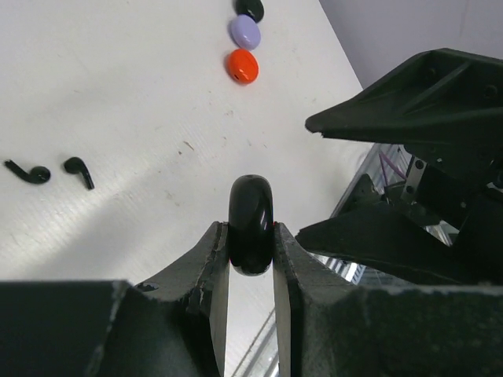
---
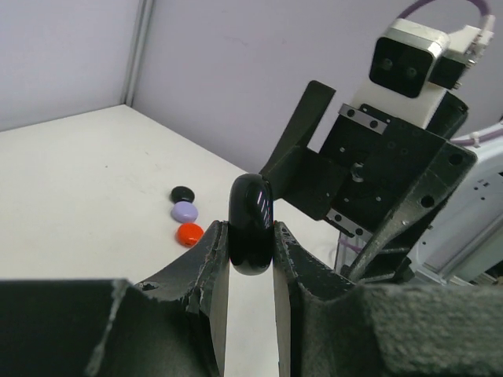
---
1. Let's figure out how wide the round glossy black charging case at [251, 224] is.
2.0 cm
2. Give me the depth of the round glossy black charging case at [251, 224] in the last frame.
13.0 cm
